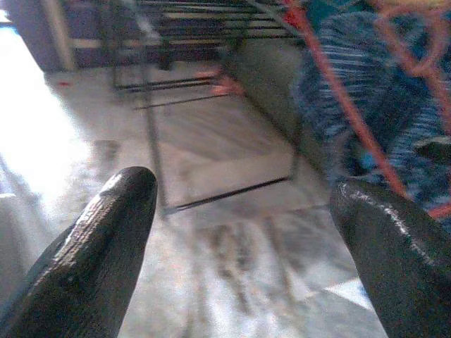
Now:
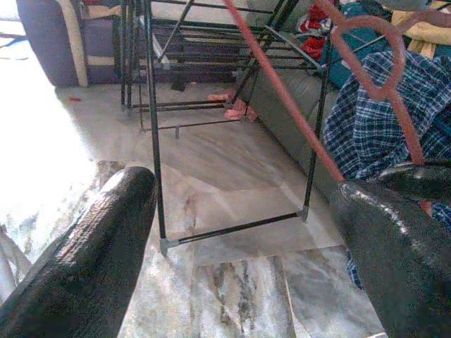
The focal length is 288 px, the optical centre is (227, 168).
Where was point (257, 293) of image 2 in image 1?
[253, 249]
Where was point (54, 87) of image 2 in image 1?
[43, 73]
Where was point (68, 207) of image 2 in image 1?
[70, 184]
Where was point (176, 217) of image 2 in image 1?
[174, 187]
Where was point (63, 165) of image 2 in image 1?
[60, 146]
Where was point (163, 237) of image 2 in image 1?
[164, 205]
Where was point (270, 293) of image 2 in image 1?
[264, 248]
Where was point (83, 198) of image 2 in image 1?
[84, 176]
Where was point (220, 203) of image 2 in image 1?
[213, 172]
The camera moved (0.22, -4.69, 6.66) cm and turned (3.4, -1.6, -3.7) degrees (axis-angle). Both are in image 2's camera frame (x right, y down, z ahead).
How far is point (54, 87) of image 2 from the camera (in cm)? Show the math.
In image 1: (43, 73)
Lens distortion: small
Corrected for the turn = (43, 73) rotated by (-3.4, 1.6, 3.7) degrees = (63, 82)
Disparity in x = 63 - 54 = 9 px, too small to triangulate
Depth ≈ 138.6 cm
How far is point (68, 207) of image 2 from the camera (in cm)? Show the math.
In image 1: (70, 184)
Lens distortion: small
Corrected for the turn = (70, 184) rotated by (-3.4, 1.6, 3.7) degrees = (78, 191)
Disparity in y = 191 - 207 = -16 px
Pixels from centre = 191 - 168 = 23 px
Depth = (focal length · move down - pixels from centre · move ahead) / disparity = (288 · (-4.69) - 23 · 6.66) / (-16) = (-1350.72 - 153.18) / (-16) = -1503.9 / (-16) = 94.0 cm
